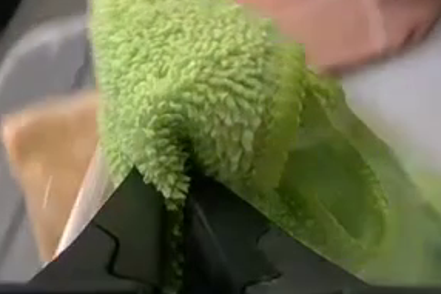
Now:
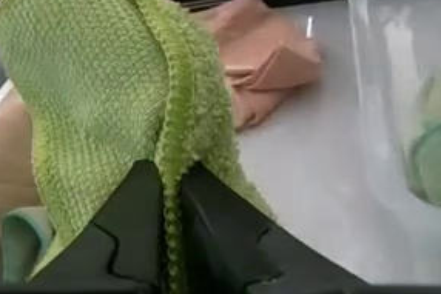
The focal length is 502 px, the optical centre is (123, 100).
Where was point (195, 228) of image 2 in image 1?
on the gripper
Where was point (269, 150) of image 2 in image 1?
out of view
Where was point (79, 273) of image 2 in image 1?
on the gripper
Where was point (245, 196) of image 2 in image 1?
on the gripper
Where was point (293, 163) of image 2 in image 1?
out of view
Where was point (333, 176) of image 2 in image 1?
out of view
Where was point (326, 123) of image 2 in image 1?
out of view
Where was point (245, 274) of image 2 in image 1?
on the gripper
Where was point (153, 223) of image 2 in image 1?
on the gripper
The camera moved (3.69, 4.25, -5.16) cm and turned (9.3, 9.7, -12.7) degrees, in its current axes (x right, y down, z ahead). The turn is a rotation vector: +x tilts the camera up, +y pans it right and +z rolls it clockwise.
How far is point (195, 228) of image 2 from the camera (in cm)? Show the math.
In image 1: it moves with the camera, so can't triangulate
Depth ≈ 8.0 cm
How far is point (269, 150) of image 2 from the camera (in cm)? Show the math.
In image 1: out of view, so can't triangulate
Depth ≈ 45.5 cm
